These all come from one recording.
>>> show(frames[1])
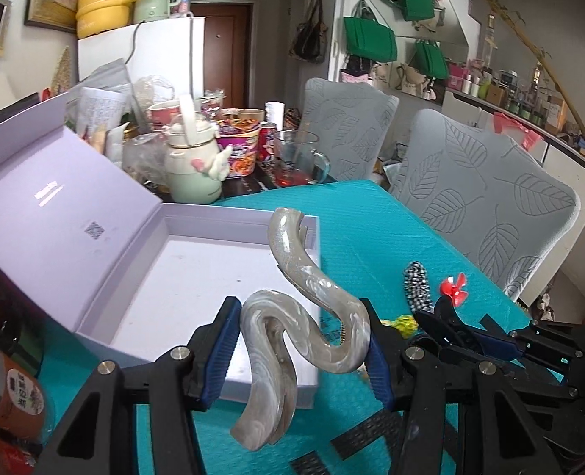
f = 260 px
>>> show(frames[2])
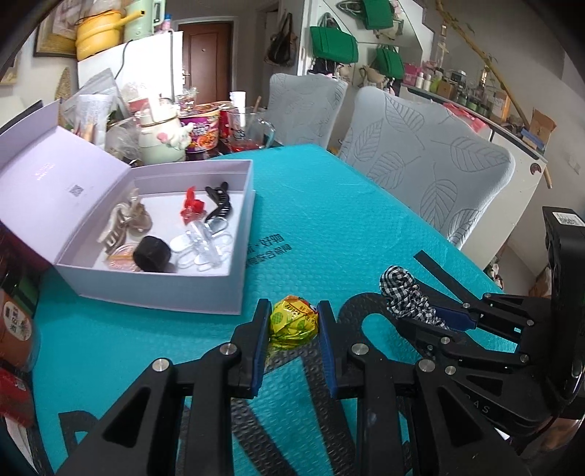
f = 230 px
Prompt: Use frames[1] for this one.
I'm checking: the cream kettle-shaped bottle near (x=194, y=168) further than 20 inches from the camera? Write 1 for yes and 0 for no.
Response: 0

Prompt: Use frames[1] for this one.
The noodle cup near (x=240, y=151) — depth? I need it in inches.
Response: Approximately 19.9 inches.

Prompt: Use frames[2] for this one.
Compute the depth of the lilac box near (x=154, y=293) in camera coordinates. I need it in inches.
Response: Approximately 6.9 inches.

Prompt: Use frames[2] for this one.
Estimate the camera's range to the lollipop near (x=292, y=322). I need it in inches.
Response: Approximately 4.0 inches.

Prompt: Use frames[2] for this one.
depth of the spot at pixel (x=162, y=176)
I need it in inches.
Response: Approximately 12.4 inches.

